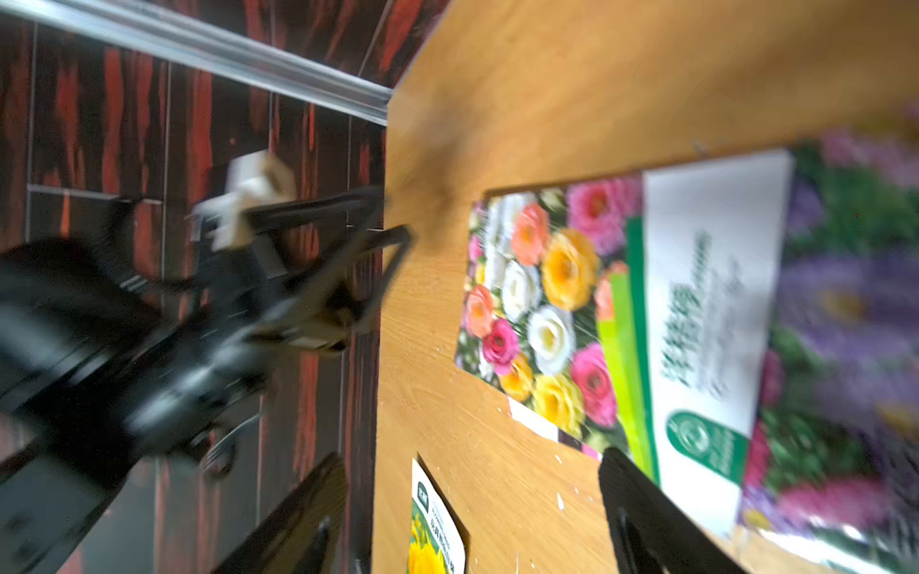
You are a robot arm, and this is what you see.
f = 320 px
how far left right up down to get on the yellow-flower packet at (432, 527)
No need to be exact. left: 3 cm, then down: 24 cm
